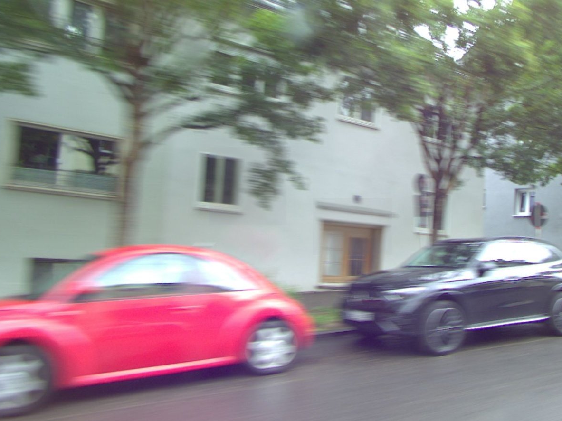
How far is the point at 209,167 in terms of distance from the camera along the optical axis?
56.0 ft

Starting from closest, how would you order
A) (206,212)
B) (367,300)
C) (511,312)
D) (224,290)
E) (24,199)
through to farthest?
1. (224,290)
2. (367,300)
3. (511,312)
4. (24,199)
5. (206,212)

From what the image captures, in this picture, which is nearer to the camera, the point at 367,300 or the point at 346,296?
the point at 367,300

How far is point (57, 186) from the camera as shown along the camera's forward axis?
413 inches

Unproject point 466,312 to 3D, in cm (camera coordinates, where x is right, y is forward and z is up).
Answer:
(266, 642, -140)

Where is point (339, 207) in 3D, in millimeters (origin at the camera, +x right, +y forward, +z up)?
(1758, 13797, 89)

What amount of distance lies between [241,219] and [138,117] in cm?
526

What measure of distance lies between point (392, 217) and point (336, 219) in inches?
72.2

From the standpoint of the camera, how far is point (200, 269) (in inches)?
261

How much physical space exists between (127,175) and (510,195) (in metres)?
18.5

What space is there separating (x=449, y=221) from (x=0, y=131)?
12521mm

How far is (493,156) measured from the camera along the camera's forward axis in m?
11.6

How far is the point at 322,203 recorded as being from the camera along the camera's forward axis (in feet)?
43.2

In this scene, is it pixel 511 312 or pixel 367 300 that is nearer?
pixel 367 300

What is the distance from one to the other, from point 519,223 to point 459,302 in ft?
52.5

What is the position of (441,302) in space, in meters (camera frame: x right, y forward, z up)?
(2.24, 6.29, -1.23)

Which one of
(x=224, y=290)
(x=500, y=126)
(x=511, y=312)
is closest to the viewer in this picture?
(x=224, y=290)

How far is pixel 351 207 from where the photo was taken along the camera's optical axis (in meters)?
13.8

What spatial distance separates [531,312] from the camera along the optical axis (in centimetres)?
718

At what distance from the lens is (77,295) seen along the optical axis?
4.68 m

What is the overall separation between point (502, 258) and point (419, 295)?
2.38 m

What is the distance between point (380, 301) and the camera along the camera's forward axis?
6.29 m

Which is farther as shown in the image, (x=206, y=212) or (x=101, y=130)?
(x=206, y=212)
